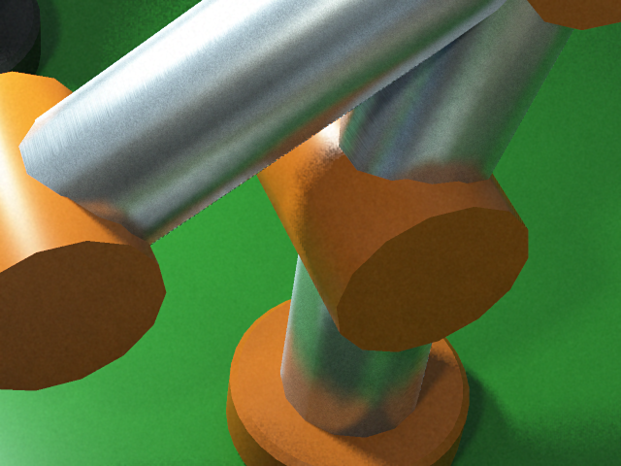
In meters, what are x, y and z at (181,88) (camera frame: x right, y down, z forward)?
(-0.052, -0.059, 0.758)

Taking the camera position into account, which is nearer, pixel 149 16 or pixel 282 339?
pixel 282 339

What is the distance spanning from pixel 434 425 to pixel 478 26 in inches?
10.57

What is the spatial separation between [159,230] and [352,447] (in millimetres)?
200

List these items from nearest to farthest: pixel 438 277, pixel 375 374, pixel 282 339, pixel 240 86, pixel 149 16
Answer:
1. pixel 240 86
2. pixel 438 277
3. pixel 375 374
4. pixel 282 339
5. pixel 149 16

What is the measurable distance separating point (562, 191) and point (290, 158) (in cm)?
31.9

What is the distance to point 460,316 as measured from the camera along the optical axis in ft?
2.834

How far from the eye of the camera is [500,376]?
102.3 cm

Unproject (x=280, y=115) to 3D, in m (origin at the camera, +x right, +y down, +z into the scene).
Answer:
(-0.012, -0.048, 0.758)

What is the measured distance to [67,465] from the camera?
955 millimetres

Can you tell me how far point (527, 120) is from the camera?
3.800ft

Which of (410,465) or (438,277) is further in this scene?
(410,465)

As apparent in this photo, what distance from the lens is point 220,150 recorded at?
2.509 feet

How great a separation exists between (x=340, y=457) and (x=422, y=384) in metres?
0.065

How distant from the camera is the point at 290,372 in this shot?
3.075ft

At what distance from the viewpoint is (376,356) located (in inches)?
35.18

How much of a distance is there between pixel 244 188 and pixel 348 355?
226 millimetres

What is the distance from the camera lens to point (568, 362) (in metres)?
1.034

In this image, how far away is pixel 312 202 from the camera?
32.66 inches

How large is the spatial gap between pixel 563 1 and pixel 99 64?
485mm

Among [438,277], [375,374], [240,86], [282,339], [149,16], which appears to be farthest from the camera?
[149,16]

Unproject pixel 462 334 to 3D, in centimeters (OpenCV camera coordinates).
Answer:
(8.5, 5.7, 104.0)

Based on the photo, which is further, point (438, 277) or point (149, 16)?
point (149, 16)
